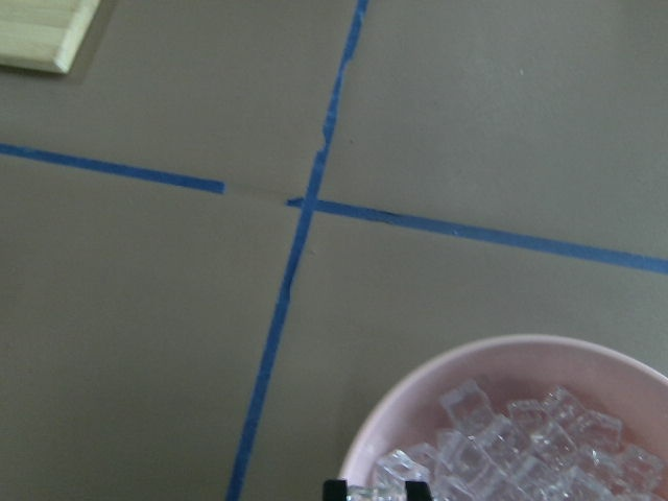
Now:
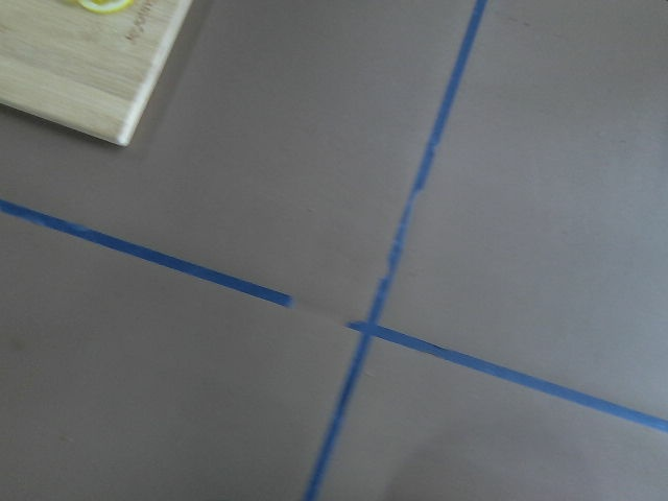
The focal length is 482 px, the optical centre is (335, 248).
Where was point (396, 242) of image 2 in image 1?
[331, 114]
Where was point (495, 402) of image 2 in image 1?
[464, 264]
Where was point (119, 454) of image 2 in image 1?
[56, 360]
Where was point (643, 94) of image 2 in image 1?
out of view
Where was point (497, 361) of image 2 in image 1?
[461, 219]
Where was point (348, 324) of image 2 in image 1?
[287, 201]
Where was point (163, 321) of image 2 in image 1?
[99, 224]
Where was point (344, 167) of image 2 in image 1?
[272, 53]
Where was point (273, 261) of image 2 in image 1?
[205, 151]
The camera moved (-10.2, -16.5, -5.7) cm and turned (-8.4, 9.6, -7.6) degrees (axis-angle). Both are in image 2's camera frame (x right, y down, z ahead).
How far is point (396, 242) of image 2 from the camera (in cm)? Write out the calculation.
Match in image 1: (331, 114)
Lens distortion: small
With the camera's turn undone = (331, 114) rotated by (8.4, -9.6, 7.6) degrees = (271, 27)
Parallax in y = 27 − 242 = -215 px
Pixels from centre = 27 − 248 = -221 px
Depth = (focal length × move down − pixels from centre × move ahead) / parallax = (482 × (-16.5) − (-221) × (-5.7)) / (-215) = (-7953 − 1259.7) / (-215) = -9212.7 / (-215) = 42.8 cm
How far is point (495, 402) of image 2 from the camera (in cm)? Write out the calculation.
Match in image 1: (464, 264)
Lens distortion: small
With the camera's turn undone = (464, 264) rotated by (8.4, -9.6, 7.6) degrees = (382, 205)
Parallax in y = 205 − 402 = -197 px
Pixels from centre = 205 − 248 = -43 px
Depth = (focal length × move down − pixels from centre × move ahead) / parallax = (482 × (-16.5) − (-43) × (-5.7)) / (-197) = (-7953 − 245.1) / (-197) = -8198.1 / (-197) = 41.6 cm
